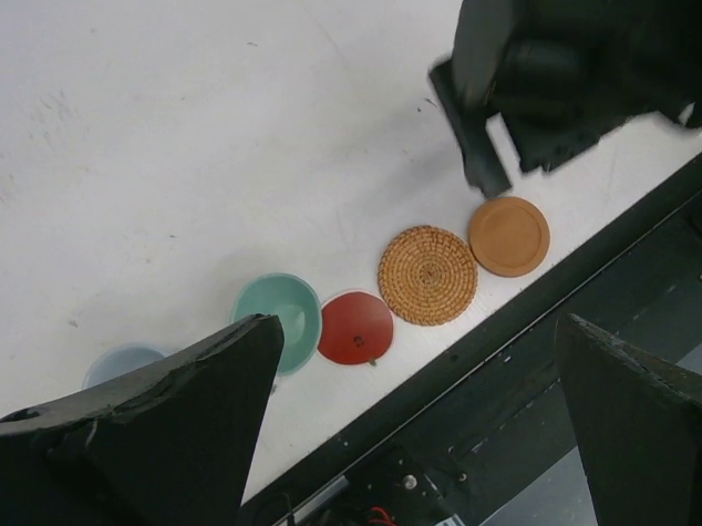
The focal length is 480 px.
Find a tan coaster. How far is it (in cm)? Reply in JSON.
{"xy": [427, 271], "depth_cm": 52.0}
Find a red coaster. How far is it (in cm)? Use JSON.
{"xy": [355, 340], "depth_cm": 51.1}
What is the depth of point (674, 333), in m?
0.533
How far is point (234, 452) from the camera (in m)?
0.116
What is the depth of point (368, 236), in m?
0.527
